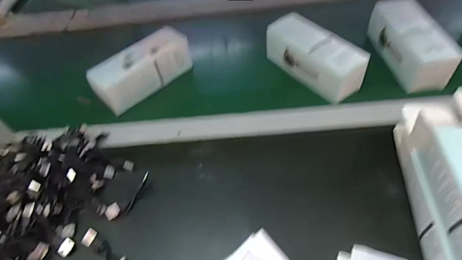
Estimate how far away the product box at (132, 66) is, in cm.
52.4
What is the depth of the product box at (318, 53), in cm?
49.2
